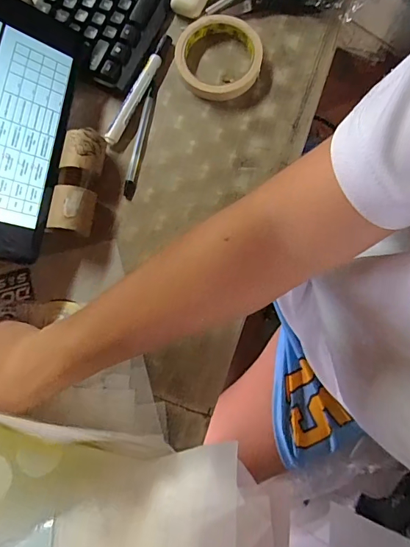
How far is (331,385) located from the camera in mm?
559

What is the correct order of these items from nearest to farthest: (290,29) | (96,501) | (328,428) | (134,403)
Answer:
(96,501) < (134,403) < (290,29) < (328,428)

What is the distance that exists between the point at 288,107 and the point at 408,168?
0.260 m

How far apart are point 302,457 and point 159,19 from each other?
61.4 cm

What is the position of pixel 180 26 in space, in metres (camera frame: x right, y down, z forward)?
(-0.029, -0.297, 0.446)

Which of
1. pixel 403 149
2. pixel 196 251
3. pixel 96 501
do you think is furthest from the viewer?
pixel 96 501

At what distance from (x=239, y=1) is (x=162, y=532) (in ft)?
1.700

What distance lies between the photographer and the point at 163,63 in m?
0.437

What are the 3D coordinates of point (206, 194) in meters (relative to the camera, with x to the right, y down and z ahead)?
(0.001, -0.088, 0.428)

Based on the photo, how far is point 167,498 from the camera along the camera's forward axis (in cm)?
35.0

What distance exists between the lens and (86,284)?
16.49 inches

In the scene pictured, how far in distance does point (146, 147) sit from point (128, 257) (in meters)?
0.123

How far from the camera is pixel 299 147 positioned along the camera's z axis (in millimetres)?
434

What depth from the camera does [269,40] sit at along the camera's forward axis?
1.449 feet

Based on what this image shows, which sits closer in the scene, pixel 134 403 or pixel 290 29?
pixel 134 403

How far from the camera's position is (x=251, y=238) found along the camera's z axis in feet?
0.912

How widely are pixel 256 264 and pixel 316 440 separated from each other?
1.407 feet

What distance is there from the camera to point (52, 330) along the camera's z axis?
340mm

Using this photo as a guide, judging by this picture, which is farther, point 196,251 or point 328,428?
point 328,428

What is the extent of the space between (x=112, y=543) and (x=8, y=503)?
83 millimetres

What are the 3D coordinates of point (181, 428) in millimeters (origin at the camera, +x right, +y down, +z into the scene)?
(-22, 136, 409)

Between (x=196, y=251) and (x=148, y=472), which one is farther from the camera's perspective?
(x=148, y=472)

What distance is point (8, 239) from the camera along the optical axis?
366 mm
